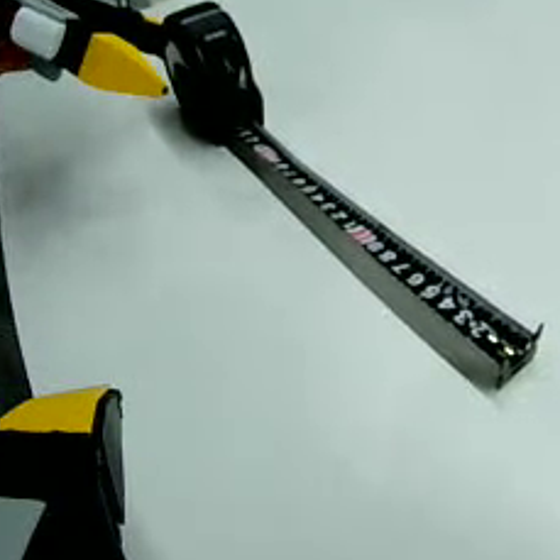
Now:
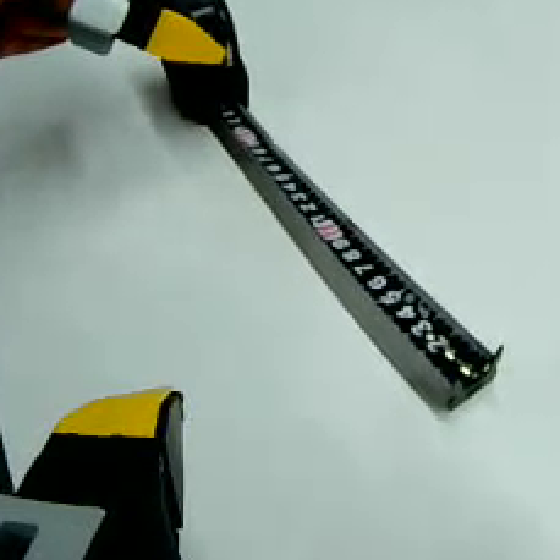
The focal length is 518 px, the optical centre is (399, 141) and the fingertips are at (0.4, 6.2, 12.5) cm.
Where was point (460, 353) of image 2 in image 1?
[502, 335]
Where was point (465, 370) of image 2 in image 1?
[509, 350]
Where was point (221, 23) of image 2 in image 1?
[234, 45]
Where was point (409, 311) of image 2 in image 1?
[450, 302]
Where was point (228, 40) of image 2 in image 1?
[241, 62]
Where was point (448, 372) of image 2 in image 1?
[494, 354]
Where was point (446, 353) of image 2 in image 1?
[489, 336]
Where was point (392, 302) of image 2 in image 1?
[433, 295]
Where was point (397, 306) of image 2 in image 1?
[438, 299]
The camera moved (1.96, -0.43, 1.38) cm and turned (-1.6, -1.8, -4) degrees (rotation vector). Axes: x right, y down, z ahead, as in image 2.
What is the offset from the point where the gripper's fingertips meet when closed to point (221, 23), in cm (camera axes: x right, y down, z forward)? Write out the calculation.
In image 1: (234, 45)
Lens distortion: too large to triangulate
Estimated depth ≈ 30.9 cm
Right of the camera ≈ -11.3 cm
Down from the camera ≈ -7.5 cm
From the fingertips = (right, down, depth) − fingertips = (-11.3, -7.5, 30.9) − (0.4, 6.2, 12.5) = (-11.7, -13.7, 18.4) cm
Would closing now pinch that exact spot? no
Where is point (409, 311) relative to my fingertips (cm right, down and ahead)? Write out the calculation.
In image 1: (450, 302)
Lens distortion: small
With the camera's turn undone = (450, 302) rotated by (1.6, 1.8, 4) degrees = (455, 290)
Shift in x = 455 − 409 = 46 px
Pixels from centre = 455 − 399 = 56 px
Depth = (focal length × move right − pixels from centre × move ahead) / shift = (518 × 1.96 − 56 × 1.38) / 46 = (1015.28 − 77.28) / 46 = 938 / 46 = 20.4 cm
Right of the camera ≈ 0.4 cm
Down from the camera ≈ 7.0 cm
From the fingertips = (right, down, depth) − fingertips = (0.4, 7.0, 20.4) − (0.4, 6.2, 12.5) = (0.0, 0.8, 7.9) cm
Would closing now pinch that exact spot? no
